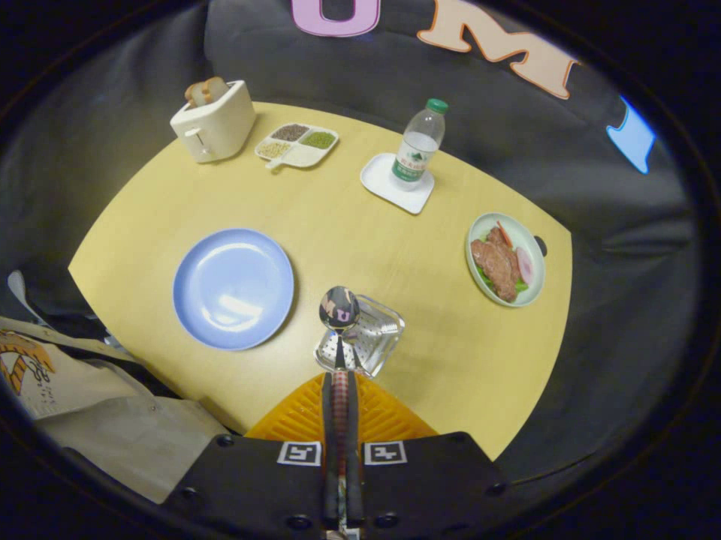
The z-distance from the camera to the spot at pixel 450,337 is 37 cm.
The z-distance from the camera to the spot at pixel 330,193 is 44 cm.
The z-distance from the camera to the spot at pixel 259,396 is 31 cm.
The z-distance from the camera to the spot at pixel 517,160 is 49 cm.
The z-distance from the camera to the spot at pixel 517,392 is 34 cm.
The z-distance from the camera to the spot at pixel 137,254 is 35 cm.
